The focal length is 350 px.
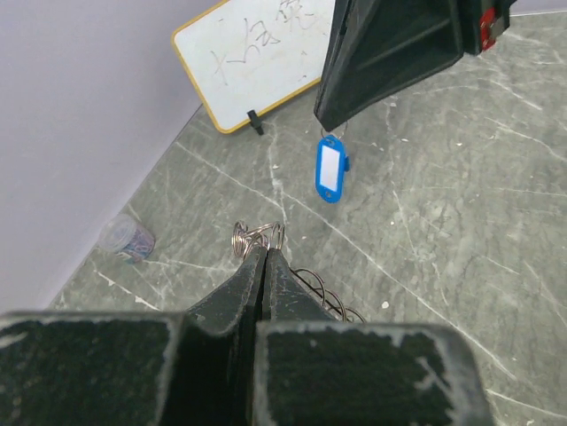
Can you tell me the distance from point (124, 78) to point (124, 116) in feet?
0.211

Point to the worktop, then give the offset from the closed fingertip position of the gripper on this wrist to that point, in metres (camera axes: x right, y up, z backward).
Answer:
[461,231], offset (0.188, 0.002, -0.217)

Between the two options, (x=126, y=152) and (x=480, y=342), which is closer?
(x=480, y=342)

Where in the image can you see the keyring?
(258, 235)

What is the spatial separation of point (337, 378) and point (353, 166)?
0.457m

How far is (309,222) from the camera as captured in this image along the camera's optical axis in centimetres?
44.8

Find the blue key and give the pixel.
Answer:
(329, 169)

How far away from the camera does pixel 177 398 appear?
0.039 metres

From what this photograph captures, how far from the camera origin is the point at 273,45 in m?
0.578

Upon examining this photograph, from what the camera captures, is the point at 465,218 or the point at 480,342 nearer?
the point at 480,342

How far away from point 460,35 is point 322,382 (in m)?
0.196

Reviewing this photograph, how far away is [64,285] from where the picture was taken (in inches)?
22.42

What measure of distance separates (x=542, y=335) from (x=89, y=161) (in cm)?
65.0

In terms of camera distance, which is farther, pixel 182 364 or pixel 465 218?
pixel 465 218

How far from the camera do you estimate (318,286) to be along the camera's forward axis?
39.6 cm

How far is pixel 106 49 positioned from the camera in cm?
56.0

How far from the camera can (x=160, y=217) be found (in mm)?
566

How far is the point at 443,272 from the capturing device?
1.149 ft

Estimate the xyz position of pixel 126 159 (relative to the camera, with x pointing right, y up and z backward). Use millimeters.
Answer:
(-288, 103, -636)

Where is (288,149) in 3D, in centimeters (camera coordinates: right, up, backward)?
(0.9, 10.2, -53.9)
